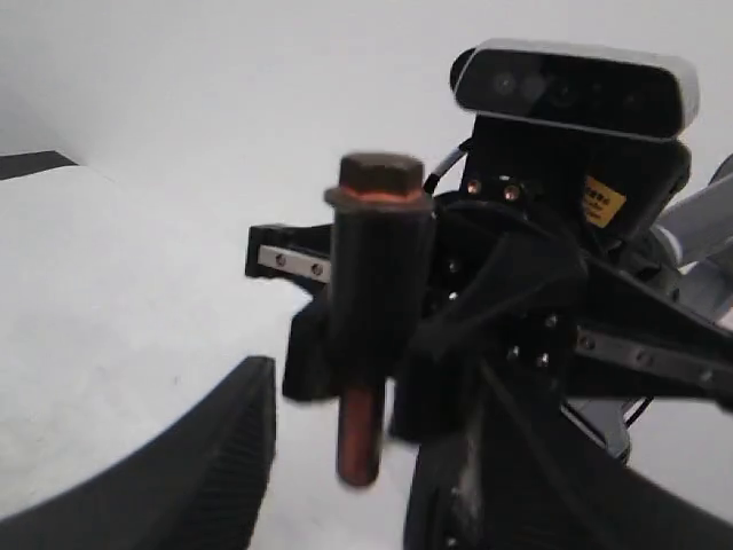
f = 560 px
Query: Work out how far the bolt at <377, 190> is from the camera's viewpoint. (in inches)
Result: Maybe 4.1 inches.
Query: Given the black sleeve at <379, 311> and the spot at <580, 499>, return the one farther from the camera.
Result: It's the black sleeve at <379, 311>.
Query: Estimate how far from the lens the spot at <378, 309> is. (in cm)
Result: The spot at <378, 309> sits about 10.9 centimetres away.
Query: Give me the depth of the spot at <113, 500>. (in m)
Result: Approximately 0.067 metres.
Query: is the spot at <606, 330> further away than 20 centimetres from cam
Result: No
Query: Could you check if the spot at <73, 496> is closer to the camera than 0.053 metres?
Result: No
